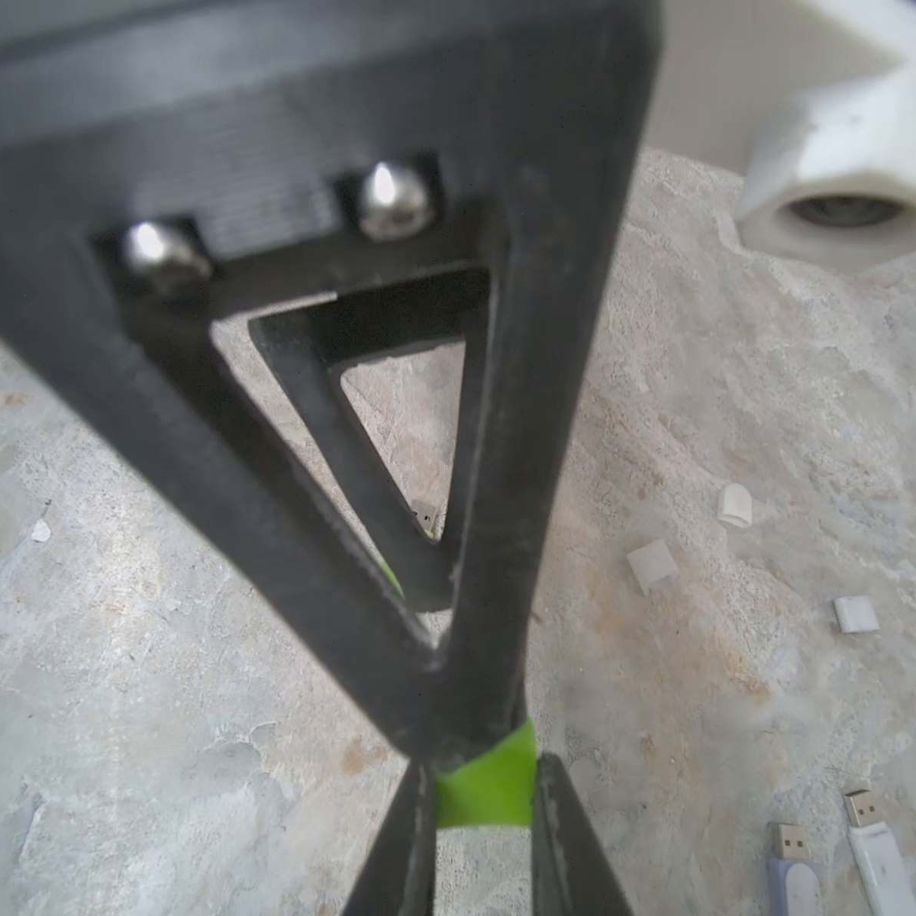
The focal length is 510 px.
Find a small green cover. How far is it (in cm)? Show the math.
Position in the image: (485, 784)
Opposite edges: (436, 774), (536, 773)
Size in the image = √((536 - 436)² + (774 - 773)²) = 100 px
Real size ≈ 1.7 cm
Distance from the camera = focal length · real size / size in the image = 510 · 1.7 / 100 = 8.7 cm
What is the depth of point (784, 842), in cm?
21.8
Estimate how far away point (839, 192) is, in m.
0.057
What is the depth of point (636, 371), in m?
0.296
